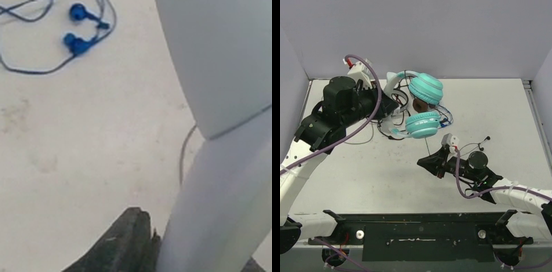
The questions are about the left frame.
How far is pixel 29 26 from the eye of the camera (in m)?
0.565

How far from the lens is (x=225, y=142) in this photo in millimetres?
88

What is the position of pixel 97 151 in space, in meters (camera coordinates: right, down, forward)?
(-0.034, 0.014, 0.558)

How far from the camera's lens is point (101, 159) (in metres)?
0.558

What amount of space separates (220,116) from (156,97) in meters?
0.515

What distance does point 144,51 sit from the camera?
611mm

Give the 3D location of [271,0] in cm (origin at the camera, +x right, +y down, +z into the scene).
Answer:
(1.8, -1.7, 7.6)

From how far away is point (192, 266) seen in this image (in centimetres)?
8.6

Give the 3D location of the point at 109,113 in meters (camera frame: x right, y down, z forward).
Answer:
(-0.023, -0.021, 0.575)

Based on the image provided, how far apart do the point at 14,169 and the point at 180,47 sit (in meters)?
0.445

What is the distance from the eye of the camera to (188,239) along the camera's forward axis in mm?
87

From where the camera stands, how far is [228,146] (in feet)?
0.284

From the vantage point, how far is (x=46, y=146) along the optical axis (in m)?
0.539

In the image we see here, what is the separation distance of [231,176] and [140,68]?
1.726ft

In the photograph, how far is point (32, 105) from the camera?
54.4 cm
